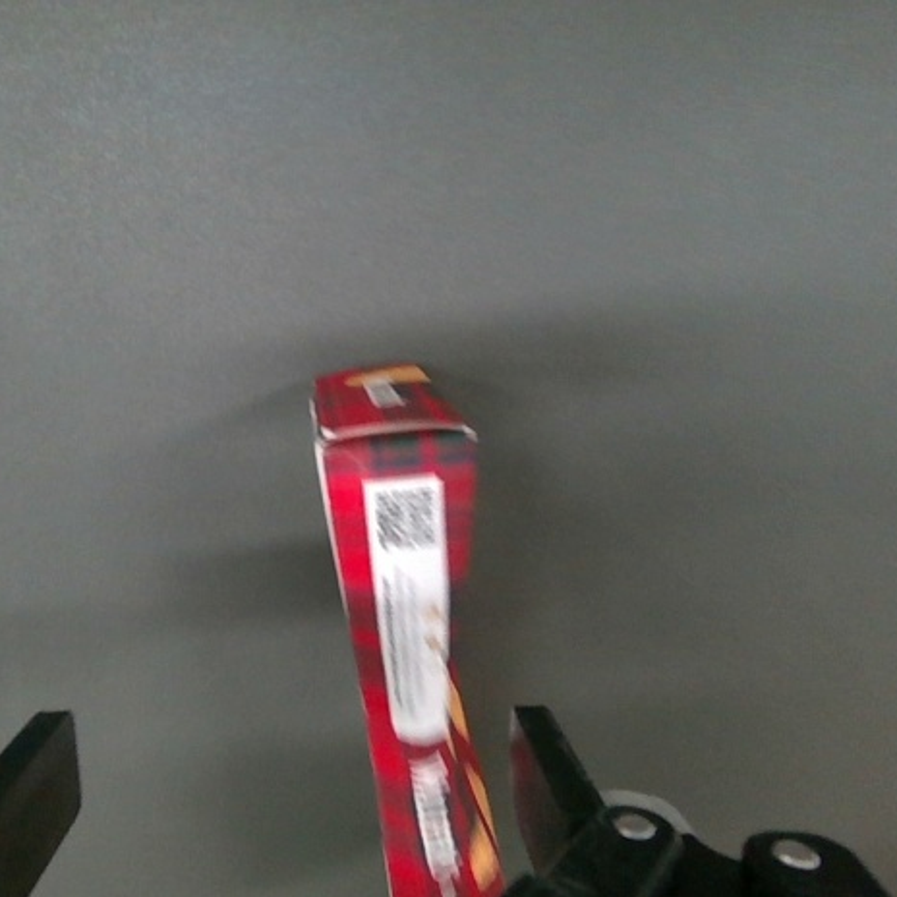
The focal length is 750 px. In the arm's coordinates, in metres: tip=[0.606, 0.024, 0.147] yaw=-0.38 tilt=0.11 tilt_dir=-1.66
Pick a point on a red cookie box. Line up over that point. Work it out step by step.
Red cookie box: at (401, 638)
Spot straight below the gripper: (299, 508)
Gap right in the picture ~ 0.029 m
Gap up in the picture ~ -0.005 m
Picture right, in the arm's axes = (cos(yaw), sin(yaw)) = (cos(-0.38), sin(-0.38)) = (0.929, -0.371)
Picture up, in the arm's axes = (-sin(yaw), cos(yaw)) = (0.371, 0.929)
Move = gap right * picture right + gap up * picture up = 0.029 * (0.929, -0.371) + (-0.005) * (0.371, 0.929) = (0.025, -0.015) m
Goal = tip + move = (0.606, 0.024) + (0.025, -0.015) = (0.631, 0.009) m
Distance to move = sqrt(0.025**2 + (-0.015)**2) = 0.029 m
Lined up before moving (within 0.02 m)? 0.029 >= 0.02, so no
